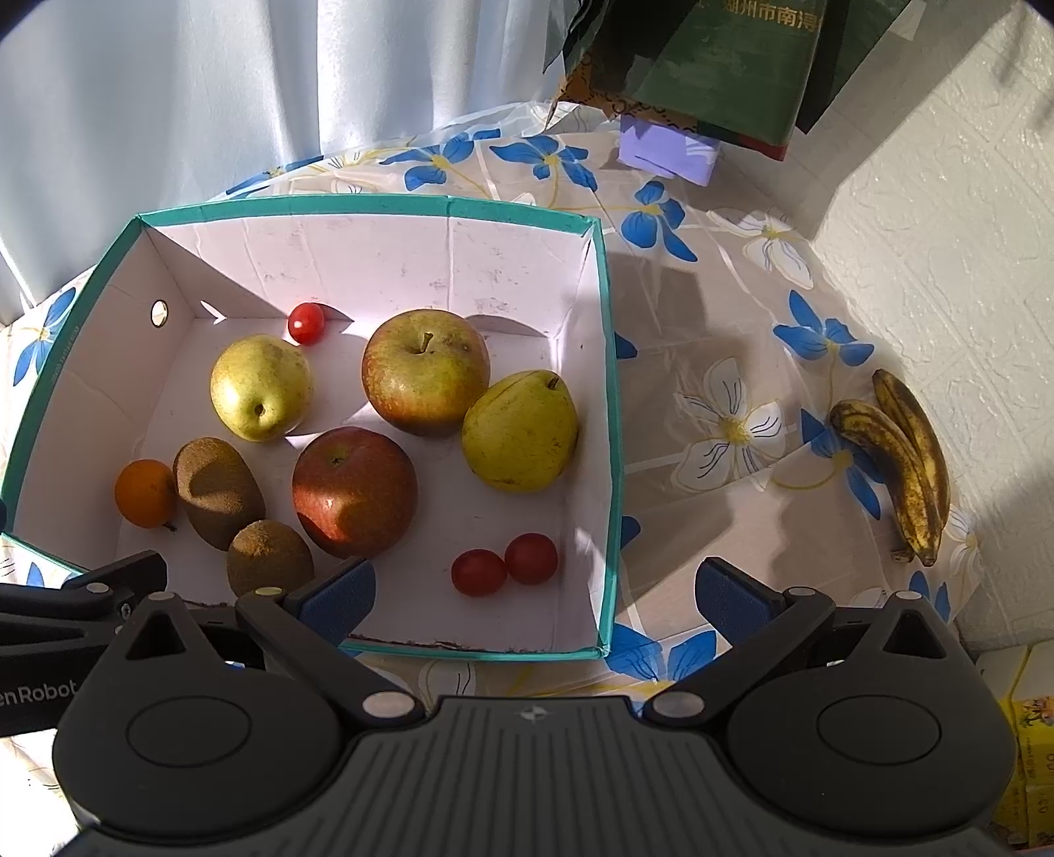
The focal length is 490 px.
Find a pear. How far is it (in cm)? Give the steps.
Location: (521, 430)
Endpoints: (464, 452), (576, 415)
Span in pixels = sqrt((576 - 464)**2 + (452 - 415)**2) = 118 px
Real span ~ 5.8 cm
Distance from the camera = focal length * real span / span in pixels = 490 * 5.8 / 118 = 24.1 cm
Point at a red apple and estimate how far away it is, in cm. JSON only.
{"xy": [353, 477], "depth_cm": 21.9}
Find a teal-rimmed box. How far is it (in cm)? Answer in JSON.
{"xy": [228, 265], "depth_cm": 25.9}
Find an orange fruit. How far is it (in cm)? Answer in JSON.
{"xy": [144, 489], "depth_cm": 21.5}
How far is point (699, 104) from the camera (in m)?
0.23
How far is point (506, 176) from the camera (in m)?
0.41
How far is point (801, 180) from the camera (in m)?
0.40
